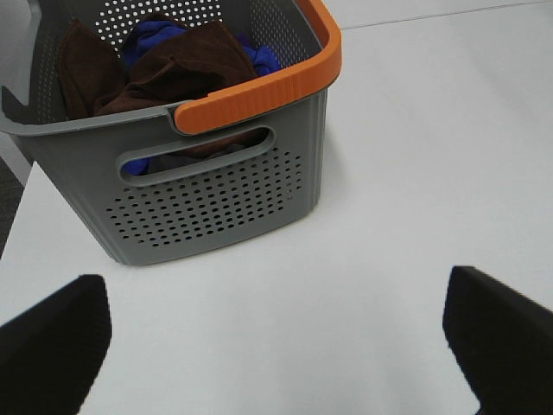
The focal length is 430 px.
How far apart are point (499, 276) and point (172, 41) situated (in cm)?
46.3

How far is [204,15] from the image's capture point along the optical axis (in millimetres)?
610

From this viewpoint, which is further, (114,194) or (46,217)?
(46,217)

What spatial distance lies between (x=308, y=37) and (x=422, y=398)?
0.317 m

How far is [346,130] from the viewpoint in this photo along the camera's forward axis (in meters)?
0.537

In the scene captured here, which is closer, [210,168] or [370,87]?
[210,168]

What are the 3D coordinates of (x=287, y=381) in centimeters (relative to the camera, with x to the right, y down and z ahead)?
(1.0, 15.4, 34.2)

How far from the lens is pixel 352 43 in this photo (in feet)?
2.216

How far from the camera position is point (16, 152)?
571mm

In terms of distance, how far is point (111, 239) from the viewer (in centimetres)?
38.2

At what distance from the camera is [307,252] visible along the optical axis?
0.422m

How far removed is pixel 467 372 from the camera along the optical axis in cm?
11.1

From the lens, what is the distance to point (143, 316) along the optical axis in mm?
391

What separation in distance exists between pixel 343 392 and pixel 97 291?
27.6 centimetres

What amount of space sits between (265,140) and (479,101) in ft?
1.163

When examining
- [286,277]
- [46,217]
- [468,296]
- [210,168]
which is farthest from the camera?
[46,217]

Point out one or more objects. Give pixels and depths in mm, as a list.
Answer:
- grey basket (217, 203): 375 mm
- blue towel (149, 39): 583 mm
- brown towel (177, 65): 451 mm

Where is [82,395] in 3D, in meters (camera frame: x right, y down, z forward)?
(-0.047, 0.050, 0.105)
